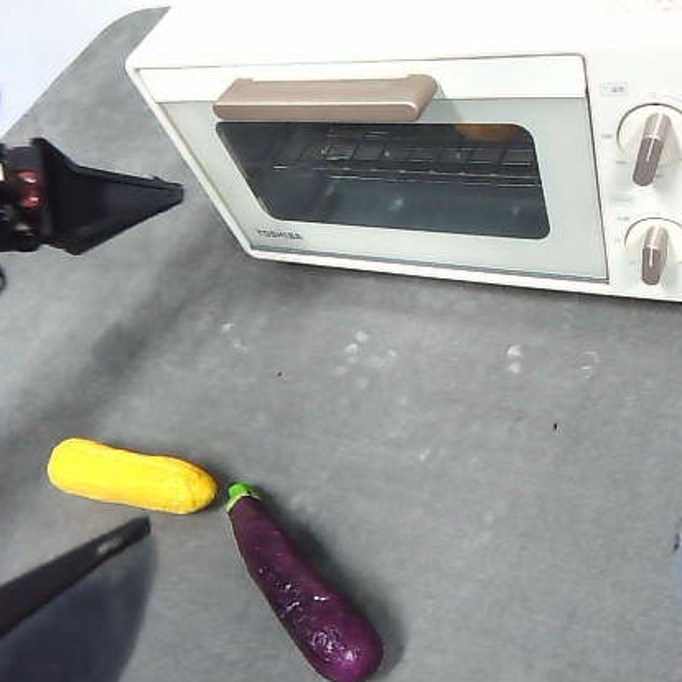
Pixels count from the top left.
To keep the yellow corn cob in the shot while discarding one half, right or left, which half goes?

right

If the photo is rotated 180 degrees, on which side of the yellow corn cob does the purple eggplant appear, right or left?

left

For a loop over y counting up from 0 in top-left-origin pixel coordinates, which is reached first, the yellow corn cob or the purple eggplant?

the yellow corn cob

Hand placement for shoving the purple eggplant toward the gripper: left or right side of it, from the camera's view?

left

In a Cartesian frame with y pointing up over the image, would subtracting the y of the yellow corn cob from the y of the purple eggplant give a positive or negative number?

negative

